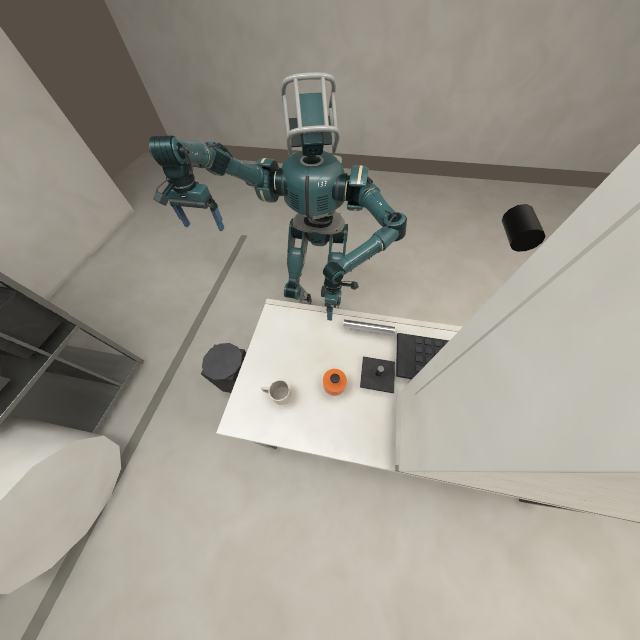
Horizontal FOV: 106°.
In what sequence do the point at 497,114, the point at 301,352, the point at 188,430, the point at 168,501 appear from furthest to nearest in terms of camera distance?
1. the point at 497,114
2. the point at 188,430
3. the point at 168,501
4. the point at 301,352

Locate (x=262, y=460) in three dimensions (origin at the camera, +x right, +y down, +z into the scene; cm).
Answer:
(-35.6, 87.1, 148.6)

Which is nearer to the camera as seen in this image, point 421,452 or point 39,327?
point 421,452

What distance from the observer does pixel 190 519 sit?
1.339m

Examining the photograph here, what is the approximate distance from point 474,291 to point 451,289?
0.659 feet

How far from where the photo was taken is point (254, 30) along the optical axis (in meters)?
2.713

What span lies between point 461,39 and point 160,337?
4.176m

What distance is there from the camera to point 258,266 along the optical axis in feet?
7.780

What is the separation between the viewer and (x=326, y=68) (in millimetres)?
2863

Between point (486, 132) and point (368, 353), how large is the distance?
381.7cm

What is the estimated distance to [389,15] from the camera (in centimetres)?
245.6

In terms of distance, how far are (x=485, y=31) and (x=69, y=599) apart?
5.344 metres

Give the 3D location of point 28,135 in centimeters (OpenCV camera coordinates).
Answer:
(-231.6, -146.6, 190.4)

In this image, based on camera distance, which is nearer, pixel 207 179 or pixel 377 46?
pixel 377 46

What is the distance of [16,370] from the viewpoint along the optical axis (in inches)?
47.76

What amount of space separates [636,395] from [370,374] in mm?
784

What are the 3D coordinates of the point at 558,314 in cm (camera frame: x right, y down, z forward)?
(26.4, -0.6, 26.6)

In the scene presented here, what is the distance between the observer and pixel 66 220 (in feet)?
7.322

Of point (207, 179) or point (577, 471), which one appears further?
point (207, 179)

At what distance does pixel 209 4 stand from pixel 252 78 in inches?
26.26

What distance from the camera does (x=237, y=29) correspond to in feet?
8.960

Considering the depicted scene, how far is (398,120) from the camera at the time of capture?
3146 mm

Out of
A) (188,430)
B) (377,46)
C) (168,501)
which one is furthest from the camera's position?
(377,46)
